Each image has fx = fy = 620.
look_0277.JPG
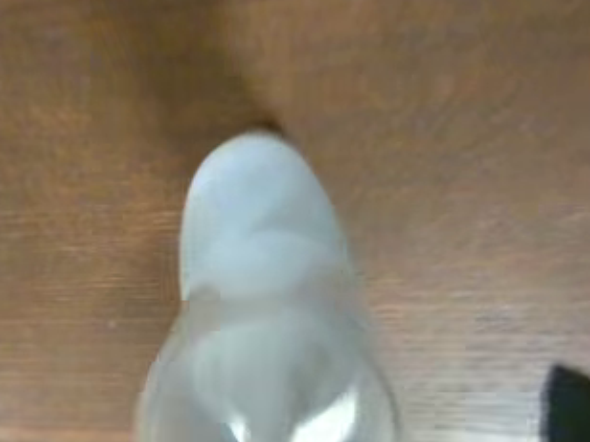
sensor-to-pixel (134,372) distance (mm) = 214
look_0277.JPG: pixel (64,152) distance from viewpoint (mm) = 200
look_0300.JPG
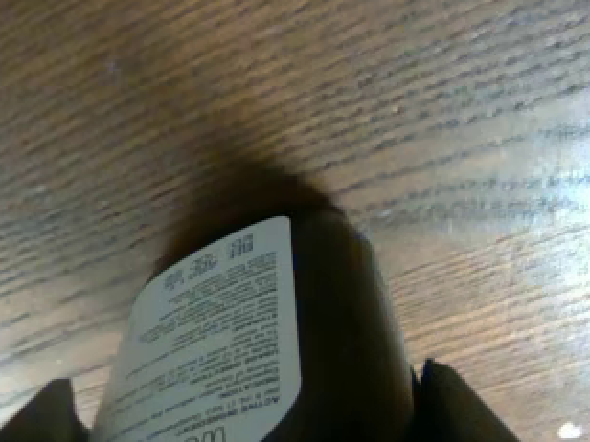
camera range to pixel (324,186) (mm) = 125
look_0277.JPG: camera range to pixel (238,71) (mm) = 198
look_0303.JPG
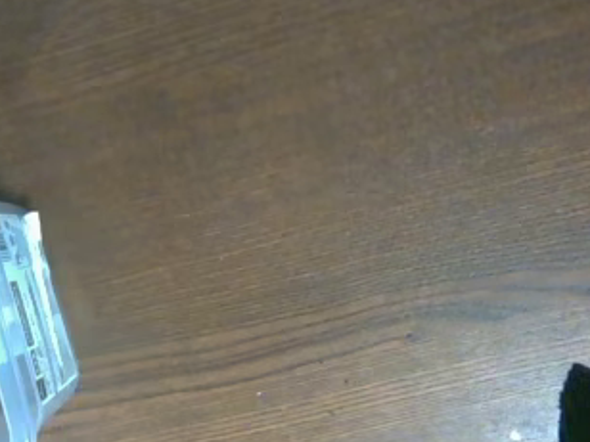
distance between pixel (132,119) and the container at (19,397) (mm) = 159
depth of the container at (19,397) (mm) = 248
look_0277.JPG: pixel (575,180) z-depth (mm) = 208
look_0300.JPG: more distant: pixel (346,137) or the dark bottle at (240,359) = pixel (346,137)
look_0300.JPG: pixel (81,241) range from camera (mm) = 129
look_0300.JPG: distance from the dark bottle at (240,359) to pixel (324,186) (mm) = 49
